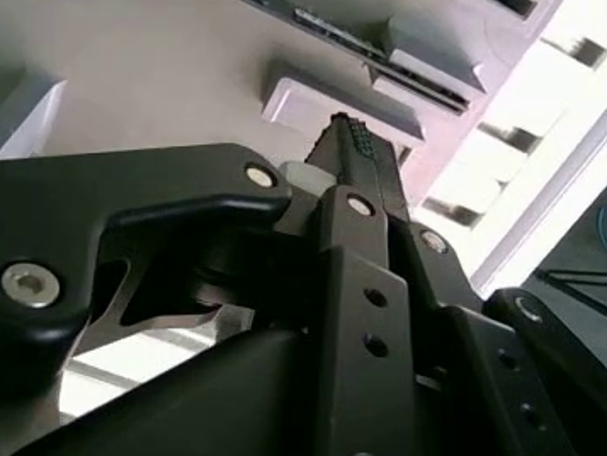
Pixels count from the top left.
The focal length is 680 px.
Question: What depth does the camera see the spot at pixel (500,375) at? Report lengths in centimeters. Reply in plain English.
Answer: From where the picture was taken, the spot at pixel (500,375) is about 9.2 cm away.

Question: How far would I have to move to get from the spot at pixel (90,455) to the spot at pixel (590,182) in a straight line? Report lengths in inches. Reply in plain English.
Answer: The distance of the spot at pixel (90,455) from the spot at pixel (590,182) is about 9.8 in.

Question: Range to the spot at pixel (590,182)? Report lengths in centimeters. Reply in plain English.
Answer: From where the picture was taken, the spot at pixel (590,182) is about 26.9 cm away.

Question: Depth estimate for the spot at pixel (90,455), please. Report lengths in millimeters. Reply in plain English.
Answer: The spot at pixel (90,455) lies at roughly 64 mm from the camera.

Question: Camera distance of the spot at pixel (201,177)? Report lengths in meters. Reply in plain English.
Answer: From where the picture was taken, the spot at pixel (201,177) is about 0.109 m away.

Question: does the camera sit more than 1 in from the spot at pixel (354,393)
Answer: yep

